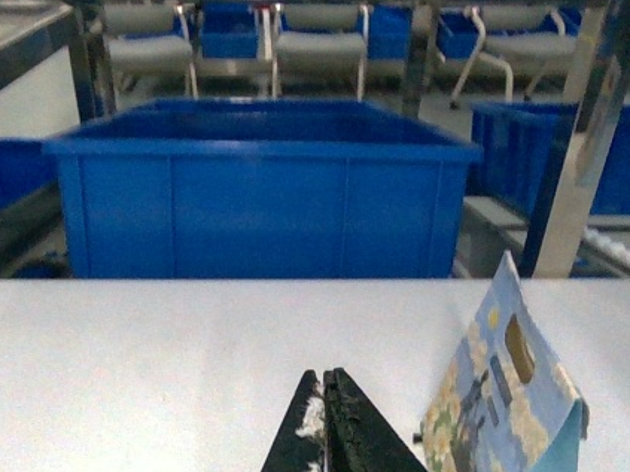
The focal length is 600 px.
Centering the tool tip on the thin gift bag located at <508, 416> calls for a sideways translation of 11.9 cm right.
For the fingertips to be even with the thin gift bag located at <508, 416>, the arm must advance 15.3 cm.
